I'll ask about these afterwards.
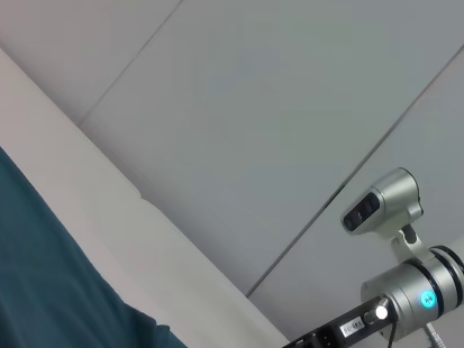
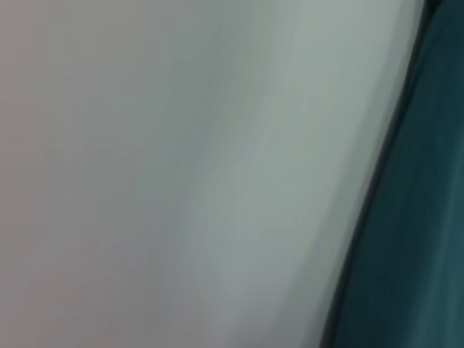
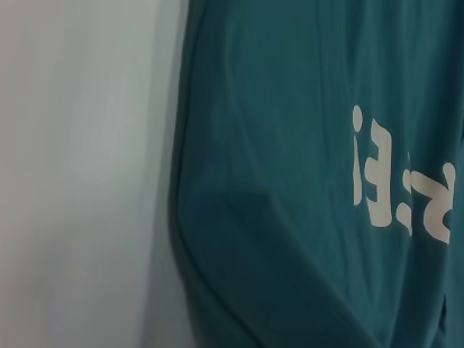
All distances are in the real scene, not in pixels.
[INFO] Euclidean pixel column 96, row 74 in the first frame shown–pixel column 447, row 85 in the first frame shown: 21 inches
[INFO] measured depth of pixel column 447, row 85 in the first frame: 36 inches
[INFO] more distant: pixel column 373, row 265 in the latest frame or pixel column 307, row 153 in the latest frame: pixel column 373, row 265 in the latest frame
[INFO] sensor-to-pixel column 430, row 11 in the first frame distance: 37 inches
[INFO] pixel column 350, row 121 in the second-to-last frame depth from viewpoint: 8 inches
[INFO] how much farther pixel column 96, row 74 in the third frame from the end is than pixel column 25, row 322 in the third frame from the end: 25 inches
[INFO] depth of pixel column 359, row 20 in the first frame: 38 inches
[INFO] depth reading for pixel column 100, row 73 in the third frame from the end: 44 inches
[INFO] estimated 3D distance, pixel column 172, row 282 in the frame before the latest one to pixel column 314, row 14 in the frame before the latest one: 3 inches
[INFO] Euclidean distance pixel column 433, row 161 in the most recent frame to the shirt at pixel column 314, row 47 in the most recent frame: 6 inches
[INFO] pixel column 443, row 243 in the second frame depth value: 9 inches
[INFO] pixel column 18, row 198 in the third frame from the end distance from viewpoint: 26 inches
